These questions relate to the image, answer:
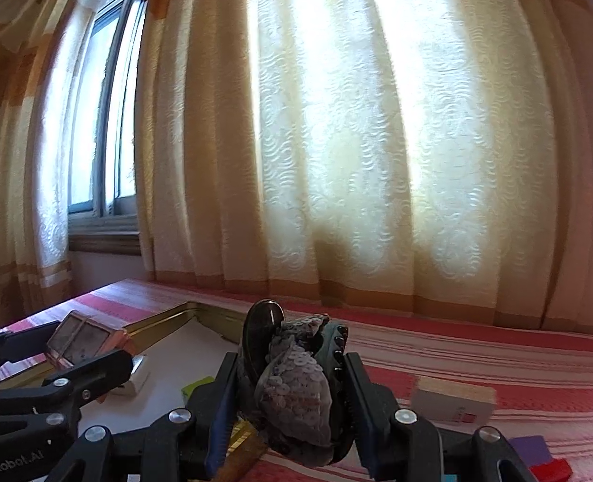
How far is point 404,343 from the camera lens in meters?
0.36

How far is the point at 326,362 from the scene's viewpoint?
96mm

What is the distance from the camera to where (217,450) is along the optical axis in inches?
2.35

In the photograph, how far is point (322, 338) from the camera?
0.356 feet

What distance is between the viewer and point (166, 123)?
0.52 meters

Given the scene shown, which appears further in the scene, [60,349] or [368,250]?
[368,250]

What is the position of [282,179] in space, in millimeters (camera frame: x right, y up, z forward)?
(-23, 100, 463)

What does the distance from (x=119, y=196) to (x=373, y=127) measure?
84.4cm

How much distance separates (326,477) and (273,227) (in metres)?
0.39

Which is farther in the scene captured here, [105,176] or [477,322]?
[105,176]

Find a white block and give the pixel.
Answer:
(135, 381)

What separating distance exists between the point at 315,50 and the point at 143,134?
1.328 feet

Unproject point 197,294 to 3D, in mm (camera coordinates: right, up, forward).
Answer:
(-192, -101, 536)

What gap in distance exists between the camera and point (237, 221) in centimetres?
51.5

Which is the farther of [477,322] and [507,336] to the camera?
[477,322]

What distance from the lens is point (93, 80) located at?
775 millimetres

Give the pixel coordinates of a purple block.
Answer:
(532, 449)

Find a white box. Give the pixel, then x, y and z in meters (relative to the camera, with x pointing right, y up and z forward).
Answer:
(453, 402), at (0.132, -0.128, 0.188)

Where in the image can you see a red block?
(550,476)

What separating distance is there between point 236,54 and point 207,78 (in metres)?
0.07

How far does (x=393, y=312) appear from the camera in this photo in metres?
0.46
